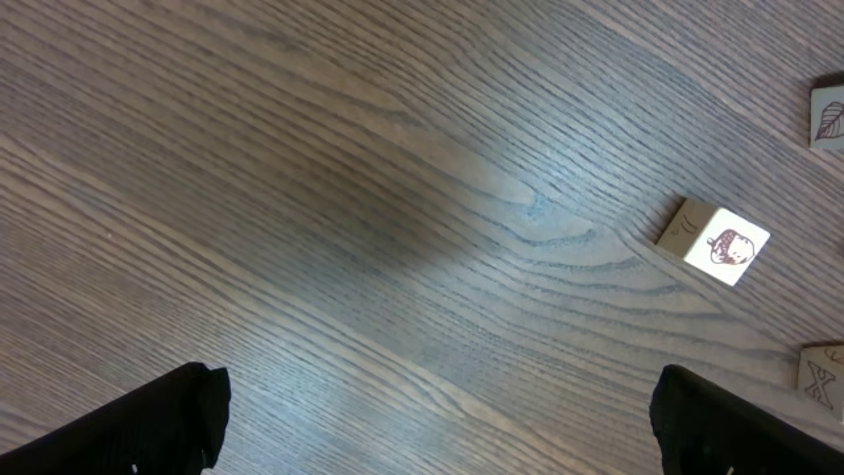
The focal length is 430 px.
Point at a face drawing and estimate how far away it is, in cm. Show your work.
Position in the image: (733, 251)
Endpoints: (712, 247), (753, 247)
Size in the image = 753 - 712 = 41 px
True size ≈ 2.0 cm
Distance from the camera = focal length · true size / size in the image = 430 · 2.0 / 41 = 21.0 cm
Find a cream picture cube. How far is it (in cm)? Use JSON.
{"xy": [822, 140], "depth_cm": 21.5}
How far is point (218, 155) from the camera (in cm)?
22.9
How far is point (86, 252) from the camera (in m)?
0.243
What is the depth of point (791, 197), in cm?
23.1
